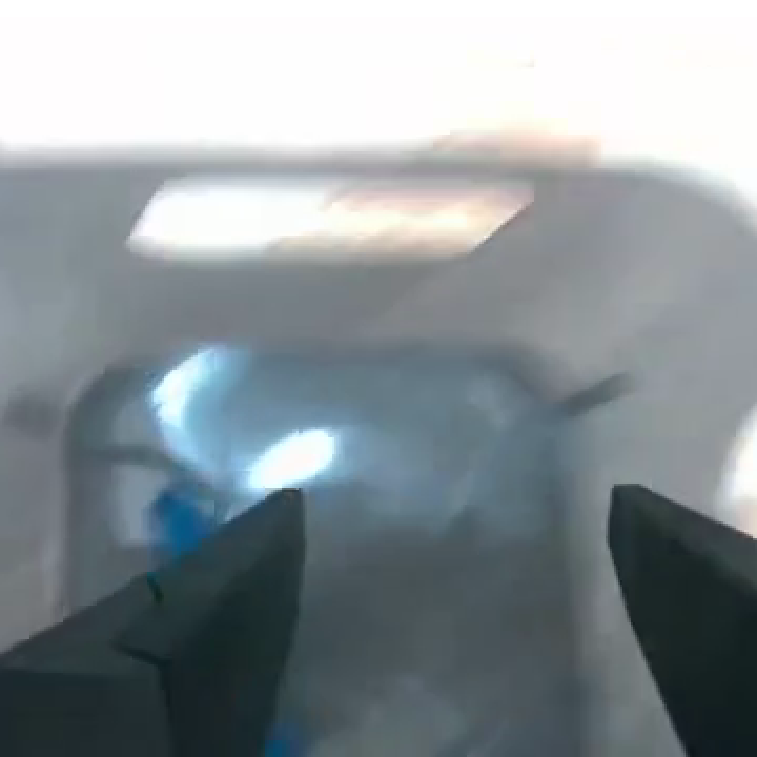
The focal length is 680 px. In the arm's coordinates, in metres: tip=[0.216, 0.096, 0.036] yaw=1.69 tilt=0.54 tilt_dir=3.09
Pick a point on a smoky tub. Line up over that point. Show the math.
Smoky tub: pixel (421, 463)
Going straight down, the gripper lands at: (422, 506)
Error right in the picture: about 0.000 m
Error up in the picture: about 0.010 m
Picture right, in the arm's axes = (cos(yaw), sin(yaw)) = (cos(1.69), sin(1.69)) = (-0.119, 0.993)
Picture up, in the arm's axes = (-sin(yaw), cos(yaw)) = (-0.993, -0.119)
Move = error right * picture right + error up * picture up = 0.000 * (-0.119, 0.993) + 0.010 * (-0.993, -0.119) = (-0.010, -0.001) m
New position = tip + move = (0.216, 0.096) + (-0.010, -0.001) = (0.206, 0.095) m
Distance to move = sqrt((-0.010)^2 + (-0.001)^2) = 0.010 m
Lined up before moving (within 0.02 m)? 0.010 < 0.02, so yes
